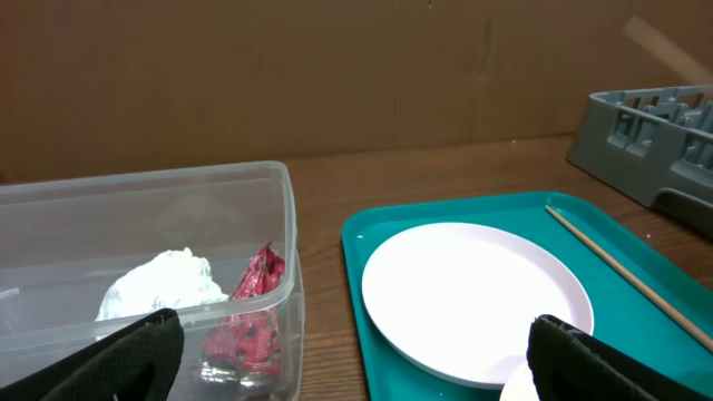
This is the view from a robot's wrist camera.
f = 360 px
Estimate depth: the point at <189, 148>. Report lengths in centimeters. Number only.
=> 57.7
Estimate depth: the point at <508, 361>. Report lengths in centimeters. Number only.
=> 26.3
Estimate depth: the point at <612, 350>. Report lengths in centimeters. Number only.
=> 7.2
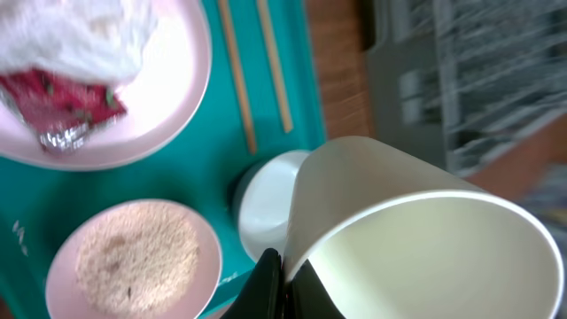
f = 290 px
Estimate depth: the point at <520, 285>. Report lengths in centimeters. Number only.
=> 9.9
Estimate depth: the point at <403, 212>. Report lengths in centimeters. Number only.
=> 14.5
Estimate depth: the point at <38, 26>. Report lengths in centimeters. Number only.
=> 17.0
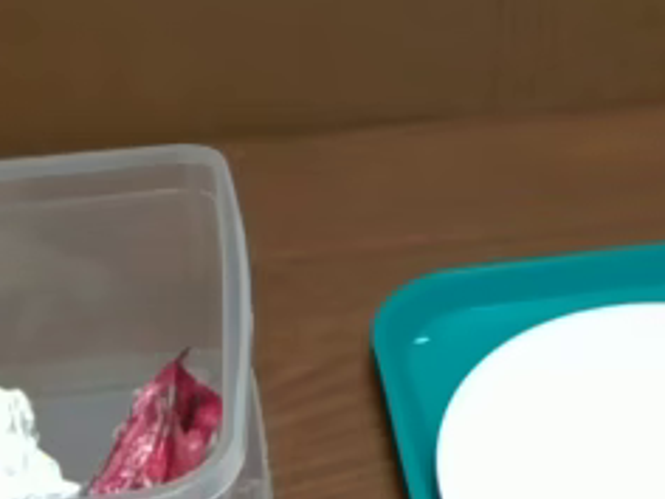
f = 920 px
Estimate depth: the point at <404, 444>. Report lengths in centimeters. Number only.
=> 33.4
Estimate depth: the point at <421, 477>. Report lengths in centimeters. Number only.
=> 32.0
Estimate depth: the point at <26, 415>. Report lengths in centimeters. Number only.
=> 33.0
